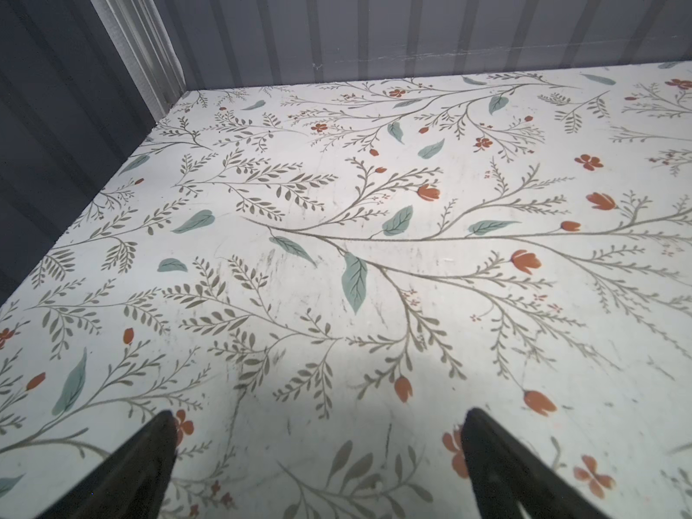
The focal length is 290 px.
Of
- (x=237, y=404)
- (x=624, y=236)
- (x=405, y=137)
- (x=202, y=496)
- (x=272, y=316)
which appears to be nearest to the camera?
(x=202, y=496)

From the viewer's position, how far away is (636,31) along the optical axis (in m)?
0.33

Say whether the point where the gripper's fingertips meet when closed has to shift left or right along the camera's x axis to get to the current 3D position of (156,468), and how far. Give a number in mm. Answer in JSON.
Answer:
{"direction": "left", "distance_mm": 44}

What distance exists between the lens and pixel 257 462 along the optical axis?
0.12m

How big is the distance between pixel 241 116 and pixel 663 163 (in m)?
0.35

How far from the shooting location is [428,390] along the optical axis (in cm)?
13.9

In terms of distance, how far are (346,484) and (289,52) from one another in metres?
0.41

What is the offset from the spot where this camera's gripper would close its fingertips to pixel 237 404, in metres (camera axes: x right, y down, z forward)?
(-0.043, 0.015, 0.043)

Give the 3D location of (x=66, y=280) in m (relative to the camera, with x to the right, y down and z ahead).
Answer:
(-0.194, 0.014, 0.185)

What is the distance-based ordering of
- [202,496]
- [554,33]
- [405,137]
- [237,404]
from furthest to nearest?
[554,33] > [405,137] > [237,404] > [202,496]

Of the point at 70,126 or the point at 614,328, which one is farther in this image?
the point at 70,126

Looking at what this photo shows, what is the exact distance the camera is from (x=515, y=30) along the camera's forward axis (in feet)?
1.08

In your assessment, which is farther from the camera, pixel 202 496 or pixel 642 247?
pixel 642 247

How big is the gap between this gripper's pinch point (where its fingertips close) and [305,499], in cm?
4.6

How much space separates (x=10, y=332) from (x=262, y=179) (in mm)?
190

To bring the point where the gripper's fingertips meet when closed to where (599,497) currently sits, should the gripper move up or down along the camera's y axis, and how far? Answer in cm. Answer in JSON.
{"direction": "down", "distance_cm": 3.1}

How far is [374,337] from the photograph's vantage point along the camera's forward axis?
0.15 meters

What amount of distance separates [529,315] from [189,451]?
0.578 ft

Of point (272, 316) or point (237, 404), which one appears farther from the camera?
point (272, 316)

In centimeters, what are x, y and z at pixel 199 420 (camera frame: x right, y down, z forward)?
(-7.0, 7.2, 13.3)

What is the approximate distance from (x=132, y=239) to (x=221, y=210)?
0.225 ft

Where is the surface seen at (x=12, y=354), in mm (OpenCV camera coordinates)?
(-198, 53, 154)

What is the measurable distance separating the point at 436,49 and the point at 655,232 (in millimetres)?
276

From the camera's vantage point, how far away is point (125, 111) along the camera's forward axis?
1.084ft

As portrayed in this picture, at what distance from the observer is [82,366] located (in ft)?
0.49

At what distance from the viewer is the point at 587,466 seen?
0.12 metres

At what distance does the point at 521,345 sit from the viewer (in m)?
0.15
